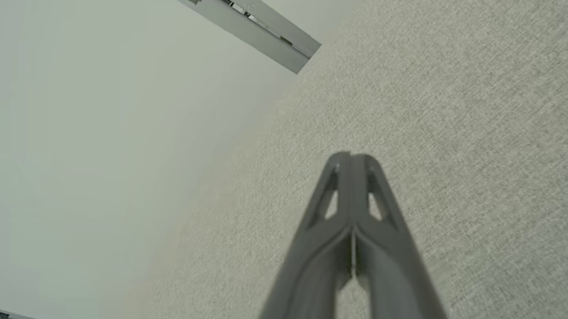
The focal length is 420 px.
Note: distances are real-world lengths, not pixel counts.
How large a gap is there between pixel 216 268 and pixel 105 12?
0.510m

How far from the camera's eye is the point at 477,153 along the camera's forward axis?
0.605 feet

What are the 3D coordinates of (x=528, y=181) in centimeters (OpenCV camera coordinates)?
(9.7, 0.9, 15.8)

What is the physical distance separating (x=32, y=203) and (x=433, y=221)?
947 millimetres

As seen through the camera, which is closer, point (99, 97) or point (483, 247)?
point (483, 247)

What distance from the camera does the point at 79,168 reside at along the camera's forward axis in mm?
888

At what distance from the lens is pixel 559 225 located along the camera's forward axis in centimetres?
14.2

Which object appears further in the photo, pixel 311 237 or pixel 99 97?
pixel 99 97

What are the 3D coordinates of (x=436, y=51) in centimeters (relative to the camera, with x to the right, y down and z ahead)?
(9.1, -6.5, 24.0)

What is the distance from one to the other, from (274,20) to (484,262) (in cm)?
62.7

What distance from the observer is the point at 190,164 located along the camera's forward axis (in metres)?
0.888

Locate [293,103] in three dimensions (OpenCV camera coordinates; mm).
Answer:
(10, -55, 410)

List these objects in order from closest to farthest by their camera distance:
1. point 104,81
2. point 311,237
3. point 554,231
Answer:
point 311,237 → point 554,231 → point 104,81

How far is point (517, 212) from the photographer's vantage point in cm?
15.8

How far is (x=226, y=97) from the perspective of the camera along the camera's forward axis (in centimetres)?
79.7

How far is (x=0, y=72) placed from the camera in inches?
29.93

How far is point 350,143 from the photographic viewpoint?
278 mm

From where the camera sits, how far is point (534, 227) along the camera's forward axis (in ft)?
0.492

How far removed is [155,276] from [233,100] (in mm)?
352

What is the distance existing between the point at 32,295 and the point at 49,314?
88 millimetres

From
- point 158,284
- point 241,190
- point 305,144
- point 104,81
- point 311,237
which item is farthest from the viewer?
point 104,81

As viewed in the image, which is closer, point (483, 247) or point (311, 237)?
point (311, 237)

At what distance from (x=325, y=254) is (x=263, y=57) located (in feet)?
2.315
